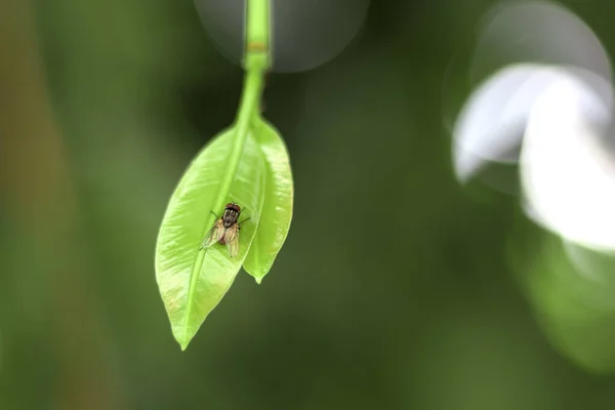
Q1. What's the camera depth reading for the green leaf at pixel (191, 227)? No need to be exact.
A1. About 0.14 m

